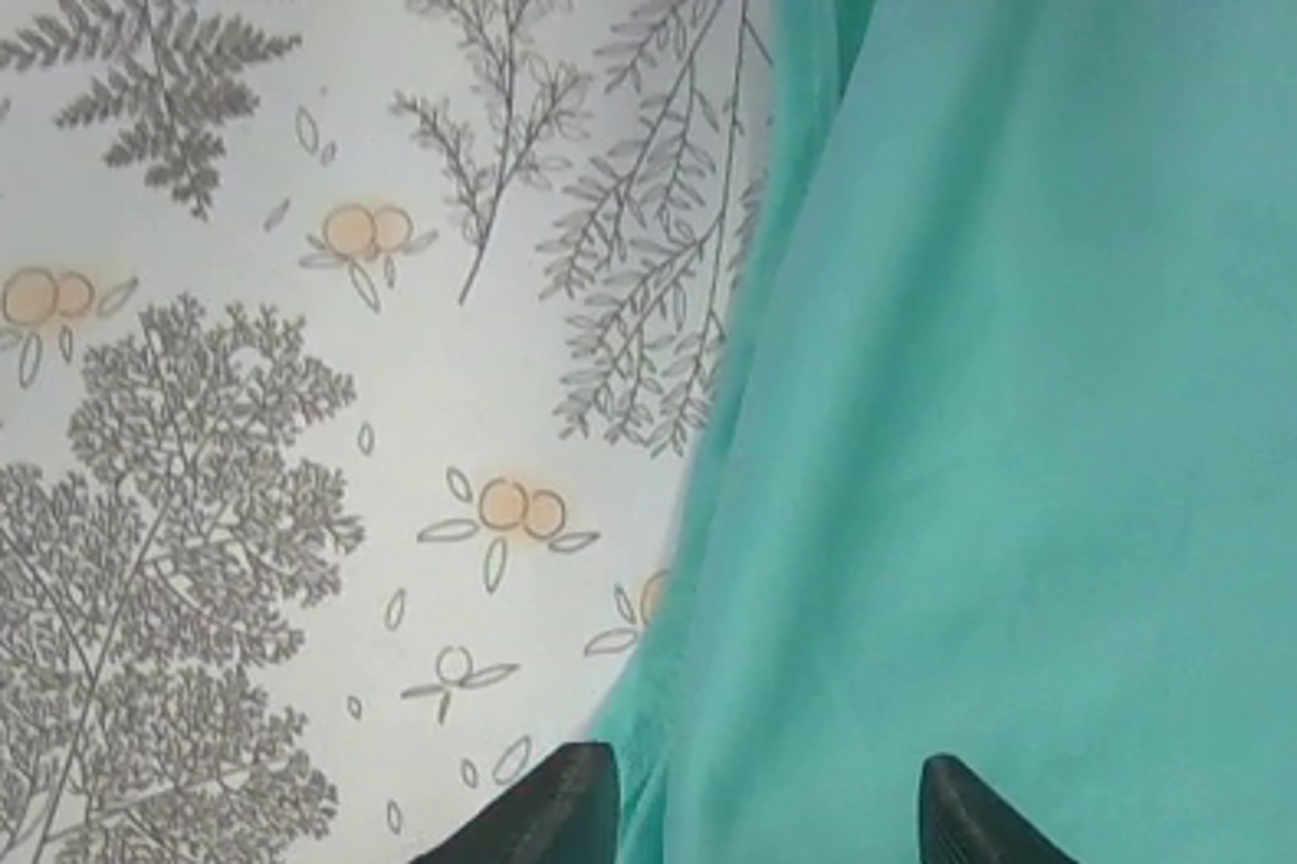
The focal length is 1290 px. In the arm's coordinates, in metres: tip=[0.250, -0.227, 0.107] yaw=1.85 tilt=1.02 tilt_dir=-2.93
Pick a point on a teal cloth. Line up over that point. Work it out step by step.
Teal cloth: pixel (1223, 445)
Going straight down, the gripper lands at: (714, 784)
Gap right in the picture ≈ 0.090 m
Gap up in the picture ≈ 0.060 m
Picture right, in the arm's axes = (cos(yaw), sin(yaw)) = (cos(1.85), sin(1.85)) = (-0.276, 0.961)
Picture up, in the arm's axes = (-sin(yaw), cos(yaw)) = (-0.961, -0.276)
Move = gap right * picture right + gap up * picture up = 0.090 * (-0.276, 0.961) + 0.060 * (-0.961, -0.276) = (-0.082, 0.070) m
Target = tip + move = (0.250, -0.227) + (-0.082, 0.070) = (0.168, -0.157) m
Distance to move = sqrt((-0.082)^2 + 0.070^2) = 0.108 m
Lined up before moving (within 0.02 m)? 0.108 >= 0.02, so no
